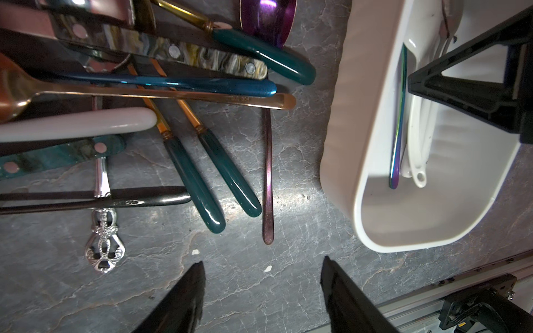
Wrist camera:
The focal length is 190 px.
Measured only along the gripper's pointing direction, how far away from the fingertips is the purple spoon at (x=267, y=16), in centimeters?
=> 8.6
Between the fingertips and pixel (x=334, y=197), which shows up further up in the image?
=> pixel (x=334, y=197)
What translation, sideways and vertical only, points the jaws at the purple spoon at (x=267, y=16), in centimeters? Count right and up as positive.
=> [0.2, 11.4]
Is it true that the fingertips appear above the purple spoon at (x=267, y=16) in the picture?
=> no
